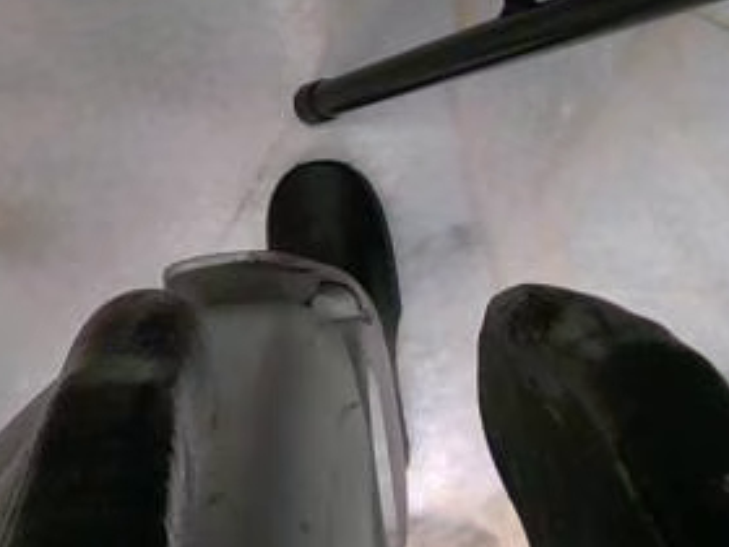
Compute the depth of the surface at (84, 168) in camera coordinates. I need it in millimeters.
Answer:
Roughly 631 millimeters.
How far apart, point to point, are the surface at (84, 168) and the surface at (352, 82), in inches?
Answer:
Roughly 7.1 inches.
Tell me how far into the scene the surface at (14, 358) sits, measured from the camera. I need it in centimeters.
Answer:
Roughly 64.0 centimeters.
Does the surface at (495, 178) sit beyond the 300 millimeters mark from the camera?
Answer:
Yes.
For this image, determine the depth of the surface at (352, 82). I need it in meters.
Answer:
Roughly 0.568 meters.
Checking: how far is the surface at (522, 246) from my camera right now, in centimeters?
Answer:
Roughly 63.8 centimeters.
